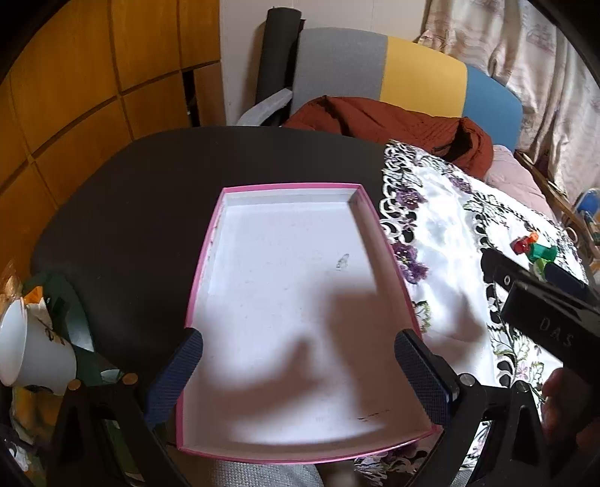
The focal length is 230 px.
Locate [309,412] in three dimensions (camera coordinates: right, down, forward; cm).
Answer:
(0.9, 12.0, 15.6)

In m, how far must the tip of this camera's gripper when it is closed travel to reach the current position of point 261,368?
0.079

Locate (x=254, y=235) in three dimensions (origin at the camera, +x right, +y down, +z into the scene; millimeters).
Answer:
(-52, -33, 275)

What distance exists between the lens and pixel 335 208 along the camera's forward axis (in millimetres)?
306

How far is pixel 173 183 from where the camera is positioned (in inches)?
13.76

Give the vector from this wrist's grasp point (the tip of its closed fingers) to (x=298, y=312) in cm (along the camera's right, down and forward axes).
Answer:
(0.1, 1.3, 8.2)

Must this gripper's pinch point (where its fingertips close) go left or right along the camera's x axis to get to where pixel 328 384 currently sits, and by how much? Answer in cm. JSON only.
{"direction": "right", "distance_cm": 2.5}

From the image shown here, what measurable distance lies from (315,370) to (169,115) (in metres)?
1.105

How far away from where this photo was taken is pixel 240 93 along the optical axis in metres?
1.100

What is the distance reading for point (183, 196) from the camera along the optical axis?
32.6cm

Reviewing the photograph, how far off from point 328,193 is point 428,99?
87.7 cm

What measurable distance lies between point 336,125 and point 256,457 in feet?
2.754

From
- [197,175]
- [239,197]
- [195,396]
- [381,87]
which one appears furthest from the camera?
[381,87]

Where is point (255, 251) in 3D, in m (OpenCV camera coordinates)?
(-0.048, -0.012, 0.259)

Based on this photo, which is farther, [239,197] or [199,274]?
[239,197]

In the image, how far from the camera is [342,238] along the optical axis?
27.3 cm

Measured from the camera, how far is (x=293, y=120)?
0.746m

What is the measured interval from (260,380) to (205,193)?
28.1 centimetres

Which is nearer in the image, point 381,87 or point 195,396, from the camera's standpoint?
point 195,396

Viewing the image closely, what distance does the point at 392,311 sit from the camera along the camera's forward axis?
0.207 m

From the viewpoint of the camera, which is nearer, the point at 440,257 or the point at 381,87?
the point at 440,257

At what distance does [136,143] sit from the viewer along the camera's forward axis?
1.623ft

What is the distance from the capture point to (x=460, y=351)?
0.603ft

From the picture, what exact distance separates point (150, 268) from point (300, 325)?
0.640 feet

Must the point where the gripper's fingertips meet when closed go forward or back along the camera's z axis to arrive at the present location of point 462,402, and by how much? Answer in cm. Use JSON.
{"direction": "back", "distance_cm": 8.0}

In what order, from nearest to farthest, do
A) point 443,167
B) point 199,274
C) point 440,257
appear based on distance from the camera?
point 199,274 → point 440,257 → point 443,167

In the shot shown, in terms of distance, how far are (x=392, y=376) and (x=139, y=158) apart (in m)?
0.646
